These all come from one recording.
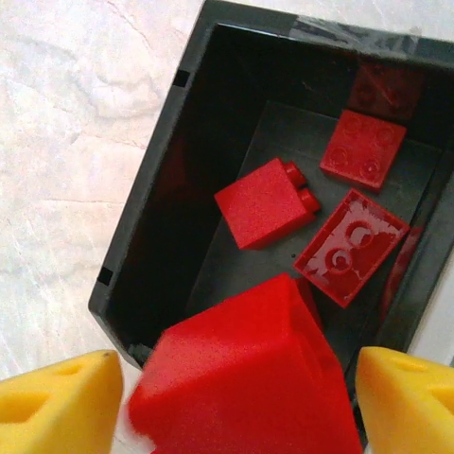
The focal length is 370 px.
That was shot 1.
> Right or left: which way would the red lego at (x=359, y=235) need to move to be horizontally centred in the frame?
left
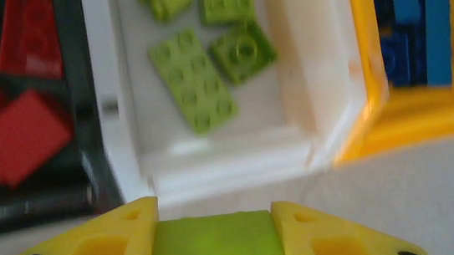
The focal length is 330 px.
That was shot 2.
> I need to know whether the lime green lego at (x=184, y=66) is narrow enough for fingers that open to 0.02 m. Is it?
no
